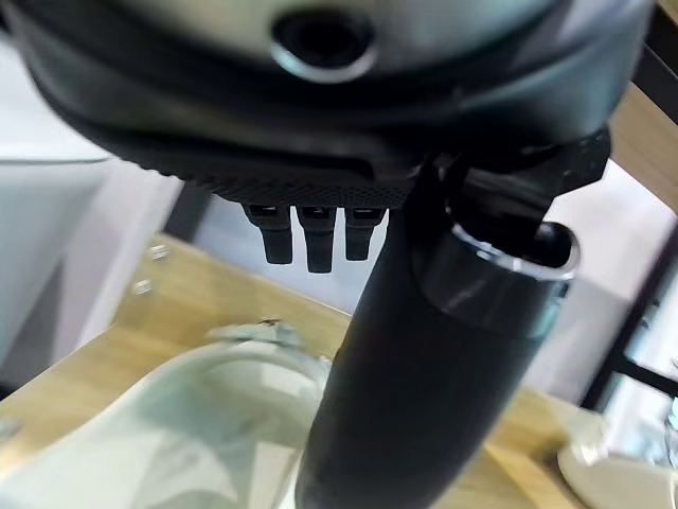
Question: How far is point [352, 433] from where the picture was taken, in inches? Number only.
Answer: 3.5

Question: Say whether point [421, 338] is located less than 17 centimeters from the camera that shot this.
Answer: yes

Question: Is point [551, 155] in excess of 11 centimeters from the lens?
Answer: no

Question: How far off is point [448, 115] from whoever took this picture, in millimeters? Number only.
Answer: 49

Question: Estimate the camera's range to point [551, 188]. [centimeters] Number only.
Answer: 6.3

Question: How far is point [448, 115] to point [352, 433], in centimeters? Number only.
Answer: 8.1

